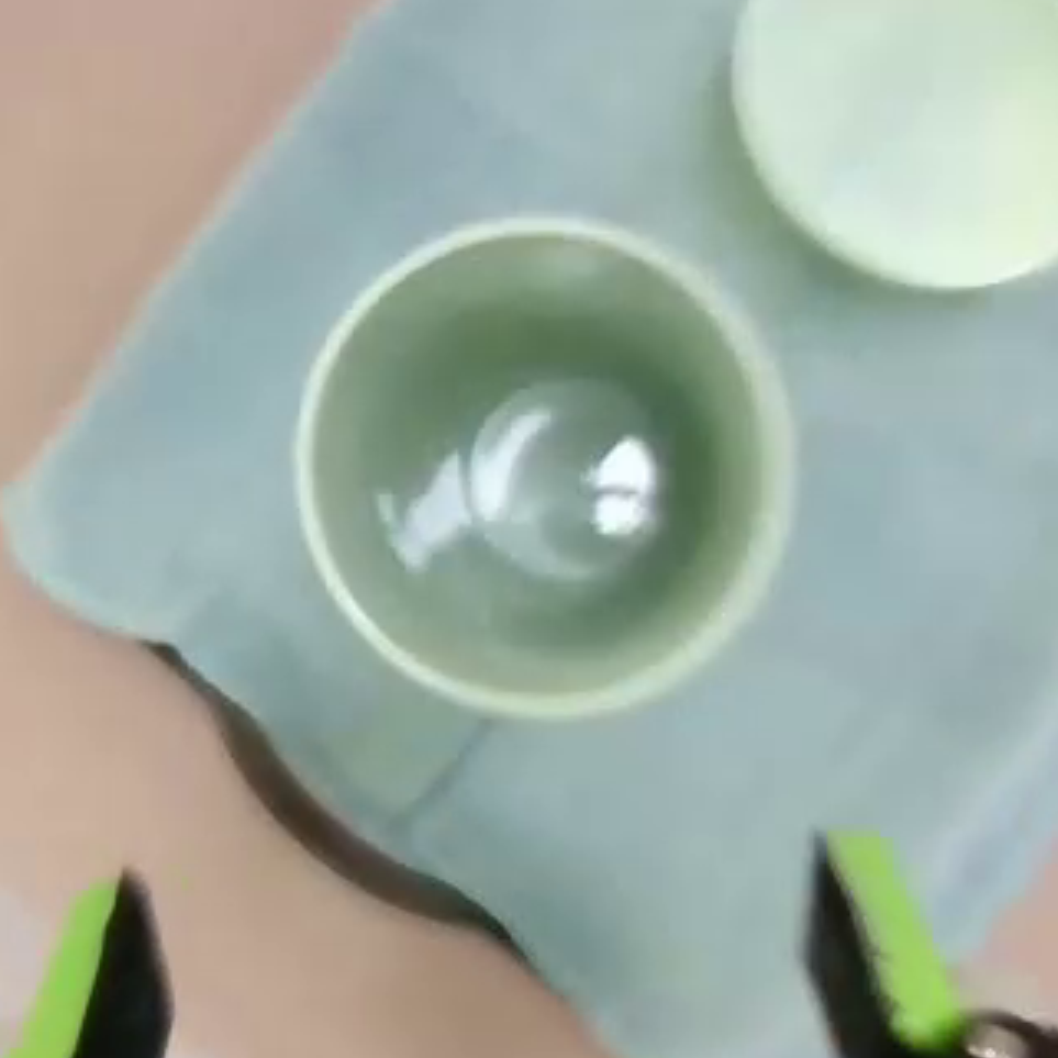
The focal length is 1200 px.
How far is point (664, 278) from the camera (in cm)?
21.2
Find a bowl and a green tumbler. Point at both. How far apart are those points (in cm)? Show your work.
Bowl: at (931, 87), depth ≈ 30.3 cm
Green tumbler: at (545, 472), depth ≈ 36.3 cm
Offset across the image ≈ 15.1 cm
Depth offset = 36.3 - 30.3 = 6.0 cm
Straight-line distance = sqrt(offset across the image^2 + depth offset^2) = sqrt(15.1^2 + 6.0^2) = 16.2 cm
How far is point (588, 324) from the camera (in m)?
0.275
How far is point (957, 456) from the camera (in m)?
0.347
